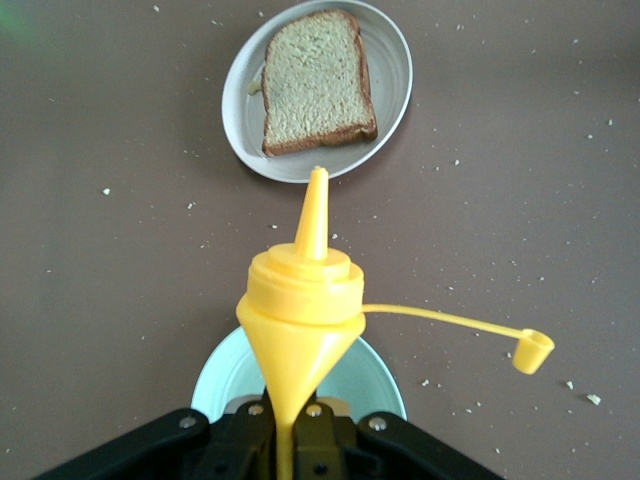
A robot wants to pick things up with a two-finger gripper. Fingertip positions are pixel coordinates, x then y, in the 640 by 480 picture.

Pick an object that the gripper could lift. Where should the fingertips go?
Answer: [[496, 336], [553, 363]]

